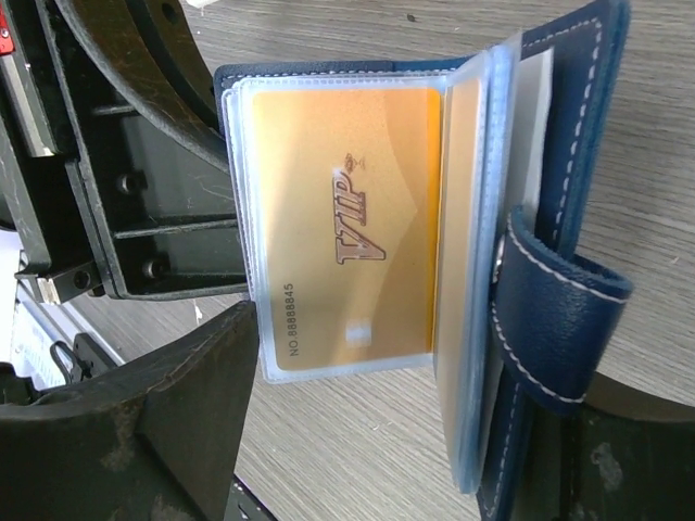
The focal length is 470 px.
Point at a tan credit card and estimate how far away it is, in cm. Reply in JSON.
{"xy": [344, 141], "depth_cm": 11.6}
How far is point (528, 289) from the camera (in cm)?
6.7
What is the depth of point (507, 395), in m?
0.080
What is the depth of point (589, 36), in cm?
6.2
